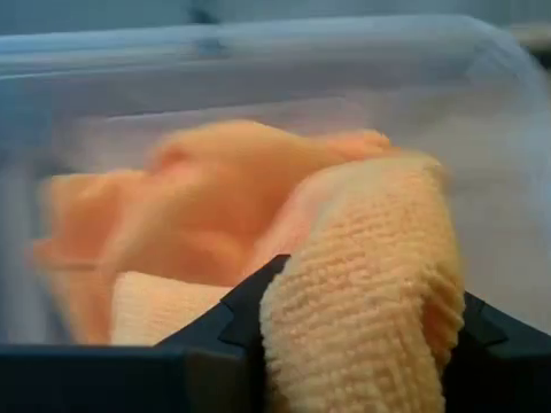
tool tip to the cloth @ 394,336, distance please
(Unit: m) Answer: The separation between the fingertips and the cloth @ 394,336 measures 0.046 meters.
